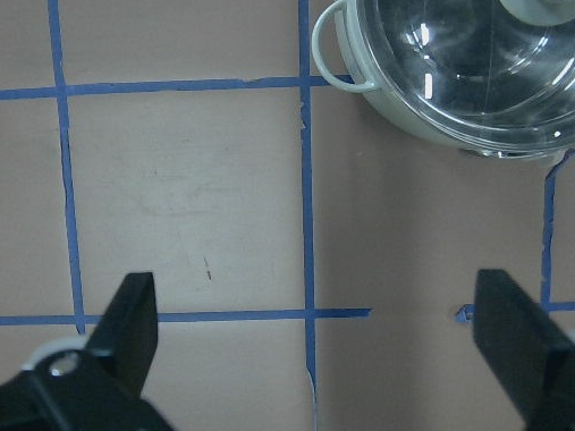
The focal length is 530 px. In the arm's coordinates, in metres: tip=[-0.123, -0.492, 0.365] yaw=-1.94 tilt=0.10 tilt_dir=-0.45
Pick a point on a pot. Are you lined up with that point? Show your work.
Pot: pixel (352, 57)
Spot straight below the gripper: (293, 156)
Offset right in the picture ~ 0.045 m
Offset up in the picture ~ 0.087 m
Picture right, in the arm's axes = (cos(yaw), sin(yaw)) = (cos(-1.94), sin(-1.94)) = (-0.361, -0.933)
Picture up, in the arm's axes = (-sin(yaw), cos(yaw)) = (0.933, -0.361)
Move = offset right * picture right + offset up * picture up = 0.045 * (-0.361, -0.933) + 0.087 * (0.933, -0.361) = (0.065, -0.073) m
Target = tip + move = (-0.123, -0.492) + (0.065, -0.073) = (-0.058, -0.565) m
Length of the move = sqrt(0.065**2 + (-0.073)**2) = 0.098 m
Lined up (within 0.02 m)? 0.098 >= 0.02, so no
